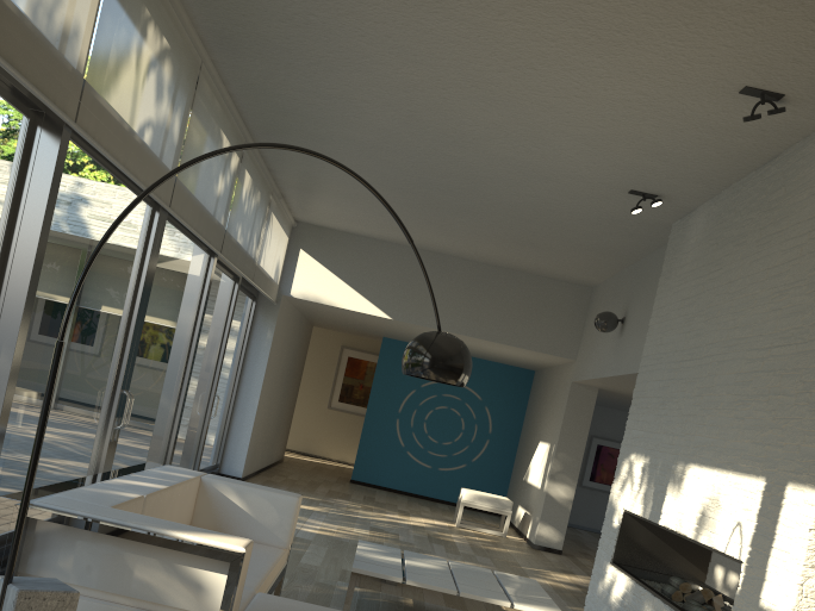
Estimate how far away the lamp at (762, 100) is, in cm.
498.6
